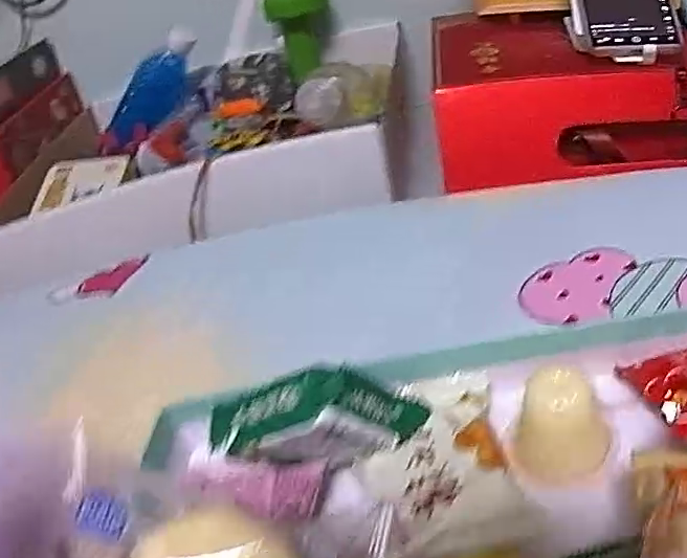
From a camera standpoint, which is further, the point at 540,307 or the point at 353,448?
the point at 540,307

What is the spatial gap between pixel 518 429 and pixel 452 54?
0.411 meters

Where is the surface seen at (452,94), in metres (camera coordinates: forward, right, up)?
(0.479, 0.077, 0.143)

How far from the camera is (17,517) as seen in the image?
0.303m

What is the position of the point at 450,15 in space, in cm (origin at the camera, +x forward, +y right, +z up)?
(69.8, 10.6, 30.8)

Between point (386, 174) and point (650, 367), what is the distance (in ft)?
0.939

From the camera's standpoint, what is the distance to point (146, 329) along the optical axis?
39.9 centimetres

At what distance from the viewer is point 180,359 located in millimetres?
365

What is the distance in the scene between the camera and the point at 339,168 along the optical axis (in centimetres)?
47.6

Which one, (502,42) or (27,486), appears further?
(502,42)

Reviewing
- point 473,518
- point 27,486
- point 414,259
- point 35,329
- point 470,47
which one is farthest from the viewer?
point 470,47

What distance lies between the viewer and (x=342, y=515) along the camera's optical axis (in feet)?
0.773

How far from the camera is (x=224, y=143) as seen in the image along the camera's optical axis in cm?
65.0

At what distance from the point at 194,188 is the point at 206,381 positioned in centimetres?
20.1

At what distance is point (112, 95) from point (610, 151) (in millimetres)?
633

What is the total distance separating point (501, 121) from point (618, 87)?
0.096m

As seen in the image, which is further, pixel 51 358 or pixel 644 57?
pixel 644 57

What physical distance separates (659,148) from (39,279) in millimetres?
540

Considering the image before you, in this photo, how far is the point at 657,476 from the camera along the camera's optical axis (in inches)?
6.90

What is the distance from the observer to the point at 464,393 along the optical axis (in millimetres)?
263

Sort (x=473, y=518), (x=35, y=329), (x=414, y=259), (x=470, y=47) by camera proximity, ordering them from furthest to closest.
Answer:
(x=470, y=47), (x=35, y=329), (x=414, y=259), (x=473, y=518)

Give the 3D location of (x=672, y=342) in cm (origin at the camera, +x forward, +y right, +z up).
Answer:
(26.0, 14.6, -2.6)

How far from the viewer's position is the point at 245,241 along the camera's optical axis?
455mm
